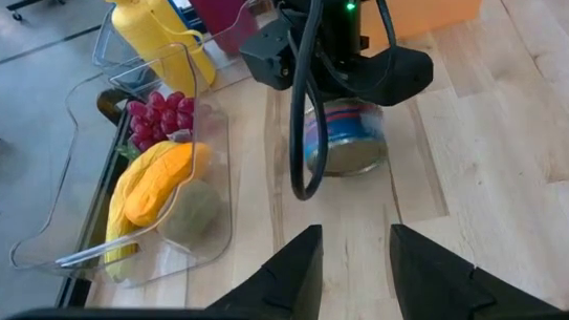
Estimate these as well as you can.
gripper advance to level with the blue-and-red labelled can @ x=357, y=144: 7.4 in
